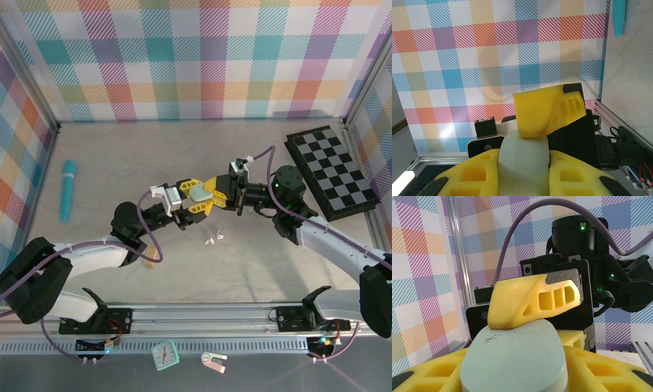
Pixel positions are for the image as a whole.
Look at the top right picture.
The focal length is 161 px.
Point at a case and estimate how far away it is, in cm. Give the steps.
Pixel: (522, 163)
Opposite edges: (498, 163), (549, 163)
Apparent span = 549 - 498 = 51 px
True span ≈ 2.5 cm
Depth = focal length × true span / apparent span = 161 × 2.5 / 51 = 7.9 cm
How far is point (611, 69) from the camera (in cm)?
56.8
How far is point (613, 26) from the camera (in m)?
0.488
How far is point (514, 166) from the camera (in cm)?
7.8
